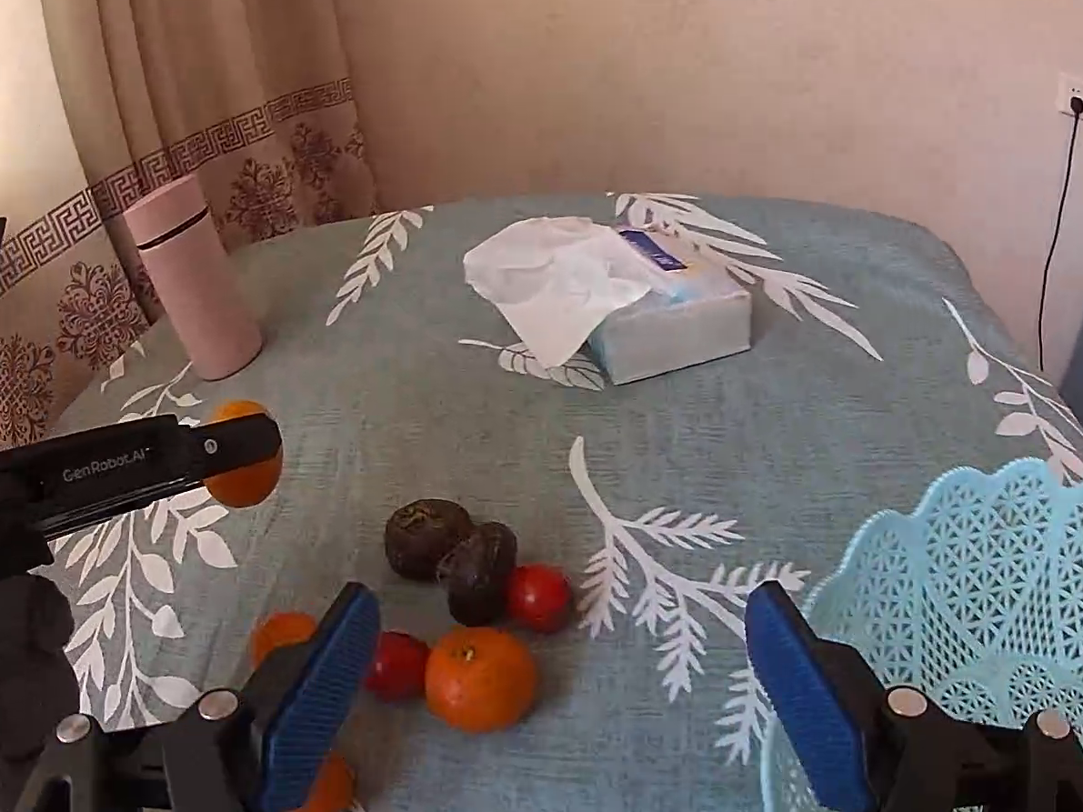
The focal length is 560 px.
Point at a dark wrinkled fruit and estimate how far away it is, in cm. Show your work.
Position in the image: (429, 527)
Edges: (395, 571), (449, 501)
Size in the image = √((449 - 395)² + (571 - 501)²) = 88 px
Actual size ≈ 3.9 cm
Depth = focal length × actual size / size in the image = 560 × 3.9 / 88 = 24.8 cm
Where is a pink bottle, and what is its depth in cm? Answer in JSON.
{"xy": [172, 224], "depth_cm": 30.8}
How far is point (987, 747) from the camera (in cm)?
5.8
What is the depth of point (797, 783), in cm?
12.5
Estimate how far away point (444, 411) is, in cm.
31.9
